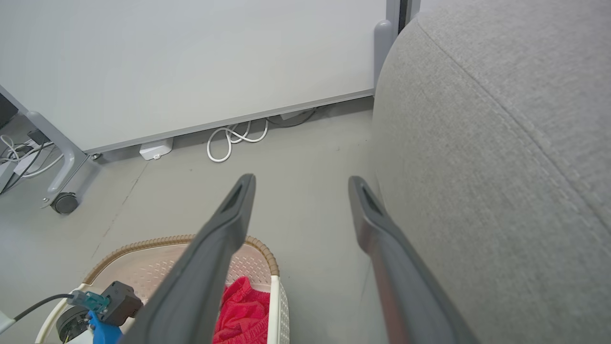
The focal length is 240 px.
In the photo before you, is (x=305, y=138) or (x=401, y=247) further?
(x=305, y=138)

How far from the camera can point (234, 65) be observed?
0.555 meters

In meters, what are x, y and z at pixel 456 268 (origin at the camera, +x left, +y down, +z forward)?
(-0.098, 0.063, 0.146)

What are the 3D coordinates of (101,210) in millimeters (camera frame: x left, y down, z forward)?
(568, 113, 636)

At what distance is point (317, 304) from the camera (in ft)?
1.256

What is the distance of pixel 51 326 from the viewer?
26.5 cm

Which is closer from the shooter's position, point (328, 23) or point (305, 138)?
point (328, 23)

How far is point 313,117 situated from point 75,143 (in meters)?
0.746

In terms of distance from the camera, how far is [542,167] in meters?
0.105

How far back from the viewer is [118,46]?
505mm

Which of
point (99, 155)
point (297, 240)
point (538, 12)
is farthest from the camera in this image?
point (99, 155)

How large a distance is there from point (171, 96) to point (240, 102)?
0.580 feet

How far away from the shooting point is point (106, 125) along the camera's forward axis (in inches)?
25.84

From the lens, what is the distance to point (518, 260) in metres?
0.105

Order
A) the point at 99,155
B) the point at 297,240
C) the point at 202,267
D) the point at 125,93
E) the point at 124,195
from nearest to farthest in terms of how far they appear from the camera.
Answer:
the point at 202,267 → the point at 297,240 → the point at 125,93 → the point at 124,195 → the point at 99,155

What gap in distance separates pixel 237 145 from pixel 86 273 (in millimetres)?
469

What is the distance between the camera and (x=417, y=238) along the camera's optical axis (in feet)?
0.687

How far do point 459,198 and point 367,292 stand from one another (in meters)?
0.297

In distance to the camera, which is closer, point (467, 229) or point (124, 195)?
point (467, 229)

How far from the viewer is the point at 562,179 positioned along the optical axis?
97 millimetres

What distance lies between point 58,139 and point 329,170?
2.668 ft

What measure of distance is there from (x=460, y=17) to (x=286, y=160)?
471mm

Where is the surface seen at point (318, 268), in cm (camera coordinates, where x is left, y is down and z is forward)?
(-2.7, 17.9, 42.1)
